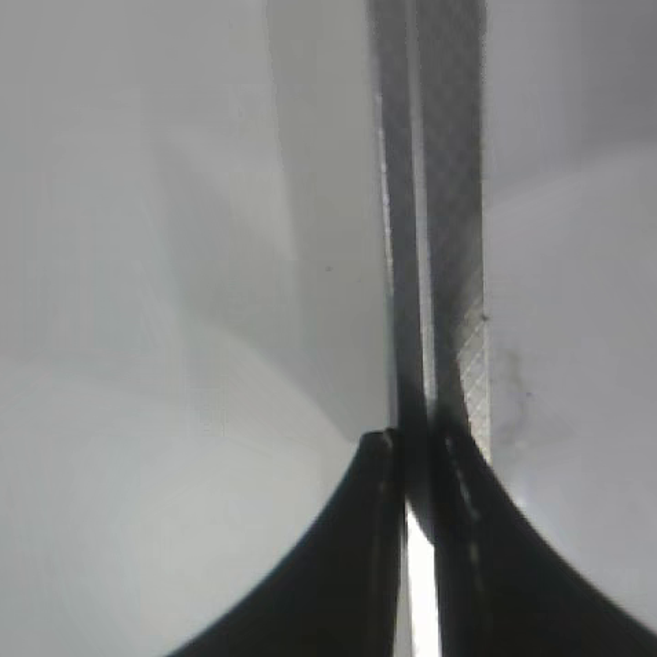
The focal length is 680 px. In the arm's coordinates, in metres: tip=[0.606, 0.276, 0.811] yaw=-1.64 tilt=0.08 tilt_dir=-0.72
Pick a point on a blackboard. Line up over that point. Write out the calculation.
Blackboard: pixel (448, 272)
Going straight down, the gripper lands at: (413, 437)
Error right in the image ≈ 0.006 m
Error up in the image ≈ 0.035 m
Image right, in the arm's axes = (cos(yaw), sin(yaw)) = (cos(-1.64), sin(-1.64)) = (-0.069, -0.998)
Image up, in the arm's axes = (-sin(yaw), cos(yaw)) = (0.998, -0.069)
Move = error right · image right + error up · image up = 0.006 · (-0.069, -0.998) + 0.035 · (0.998, -0.069) = (0.035, -0.008) m
Goal = tip + move = (0.606, 0.276) + (0.035, -0.008) = (0.641, 0.268) m
Distance to move = √(0.035² + (-0.008)²) = 0.036 m
Lined up already (within 0.02 m)? 0.036 ≥ 0.02, so no
